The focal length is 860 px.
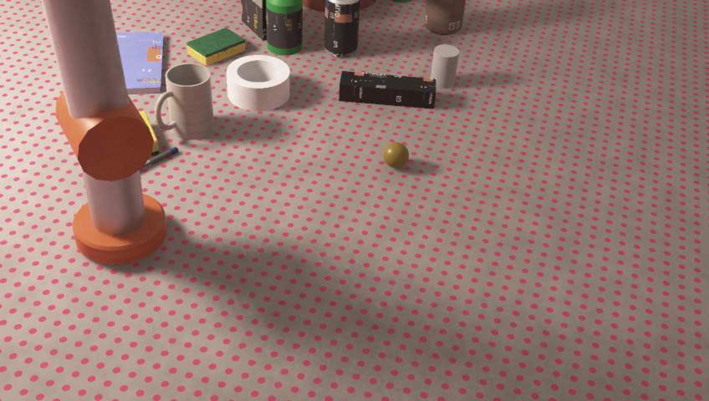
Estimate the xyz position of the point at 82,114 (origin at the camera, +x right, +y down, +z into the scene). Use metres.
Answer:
(-0.343, -0.109, 1.090)

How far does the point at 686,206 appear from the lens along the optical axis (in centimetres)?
139.0

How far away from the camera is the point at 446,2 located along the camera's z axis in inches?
68.24

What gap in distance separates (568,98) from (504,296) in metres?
0.554

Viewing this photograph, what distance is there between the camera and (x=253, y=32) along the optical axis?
1.757 metres

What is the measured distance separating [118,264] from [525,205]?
629 mm

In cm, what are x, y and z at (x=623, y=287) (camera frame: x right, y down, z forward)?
(38.6, 12.5, 124.0)

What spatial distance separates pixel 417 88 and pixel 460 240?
0.367 metres

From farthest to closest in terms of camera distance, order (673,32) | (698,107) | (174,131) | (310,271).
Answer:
(673,32) → (698,107) → (174,131) → (310,271)

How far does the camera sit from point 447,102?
1592 millimetres

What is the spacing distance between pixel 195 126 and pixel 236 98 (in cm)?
12.1

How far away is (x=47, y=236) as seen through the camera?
4.146 ft

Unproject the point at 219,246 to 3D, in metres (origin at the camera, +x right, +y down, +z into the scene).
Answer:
(-0.198, 0.067, 1.267)

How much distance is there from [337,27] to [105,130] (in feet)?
2.198

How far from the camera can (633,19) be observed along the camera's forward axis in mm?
1880

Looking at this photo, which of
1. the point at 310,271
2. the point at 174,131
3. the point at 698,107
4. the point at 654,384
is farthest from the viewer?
the point at 698,107

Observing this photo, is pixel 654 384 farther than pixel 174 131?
No

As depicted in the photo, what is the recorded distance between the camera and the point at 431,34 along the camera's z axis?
1785 mm

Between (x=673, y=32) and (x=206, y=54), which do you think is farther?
(x=673, y=32)

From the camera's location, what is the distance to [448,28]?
1.771 meters

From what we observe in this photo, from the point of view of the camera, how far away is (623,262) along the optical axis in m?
1.281

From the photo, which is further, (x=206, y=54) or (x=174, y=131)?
(x=206, y=54)

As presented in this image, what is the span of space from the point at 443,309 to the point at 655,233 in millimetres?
384
